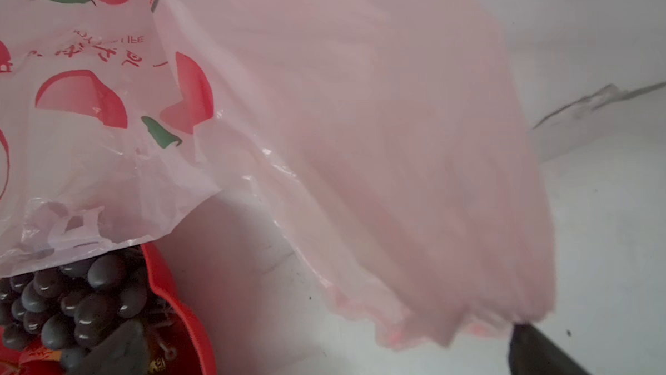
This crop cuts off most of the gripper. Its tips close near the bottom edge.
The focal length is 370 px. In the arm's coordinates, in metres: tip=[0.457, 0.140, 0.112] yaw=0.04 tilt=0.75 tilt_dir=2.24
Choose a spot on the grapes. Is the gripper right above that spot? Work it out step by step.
Grapes: pixel (64, 306)
Spot straight below the gripper: (423, 272)
Error right in the picture: about -0.186 m
Error up in the picture: about -0.027 m
Picture right, in the arm's axes = (cos(yaw), sin(yaw)) = (cos(0.04), sin(0.04)) = (0.999, 0.040)
Picture up, in the arm's axes = (-sin(yaw), cos(yaw)) = (-0.040, 0.999)
Move = error right * picture right + error up * picture up = -0.186 * (0.999, 0.040) + (-0.027) * (-0.040, 0.999) = (-0.185, -0.034) m
New position = tip + move = (0.457, 0.140) + (-0.185, -0.034) = (0.272, 0.106) m
Distance to move = sqrt((-0.185)^2 + (-0.034)^2) = 0.188 m
Lined up (within 0.02 m)? 0.188 >= 0.02, so no
